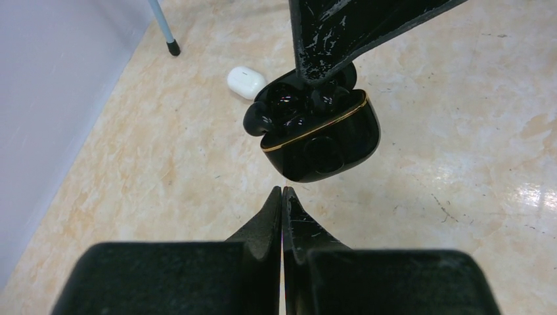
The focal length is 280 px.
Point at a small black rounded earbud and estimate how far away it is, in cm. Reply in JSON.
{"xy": [258, 124], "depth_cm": 13.6}
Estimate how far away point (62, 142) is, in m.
0.54
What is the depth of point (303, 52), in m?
0.12
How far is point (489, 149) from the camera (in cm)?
26.5
